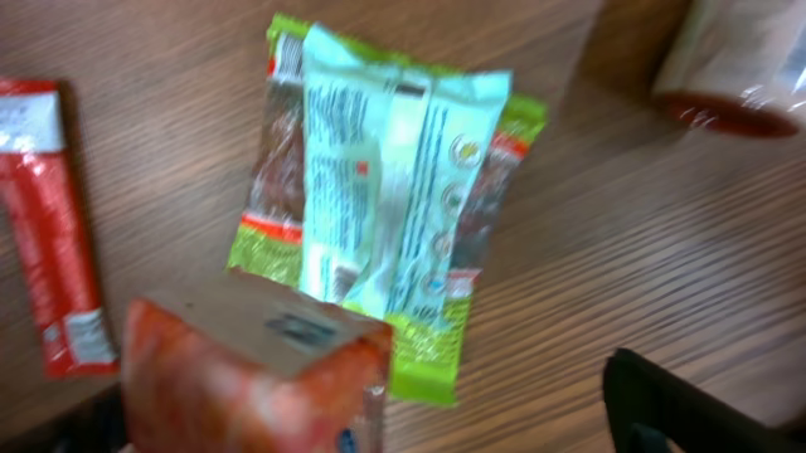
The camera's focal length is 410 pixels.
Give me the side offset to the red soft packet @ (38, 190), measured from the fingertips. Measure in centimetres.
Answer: Left: 16.6 centimetres.
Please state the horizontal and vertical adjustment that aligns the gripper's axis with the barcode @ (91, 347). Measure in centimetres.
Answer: Left: 16.6 centimetres / down: 8.1 centimetres.
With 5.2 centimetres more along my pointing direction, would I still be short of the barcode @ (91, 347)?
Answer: Yes.
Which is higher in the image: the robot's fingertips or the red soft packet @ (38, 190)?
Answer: The red soft packet @ (38, 190).
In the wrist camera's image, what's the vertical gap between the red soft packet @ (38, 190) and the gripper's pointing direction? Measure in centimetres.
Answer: Up: 0.6 centimetres.
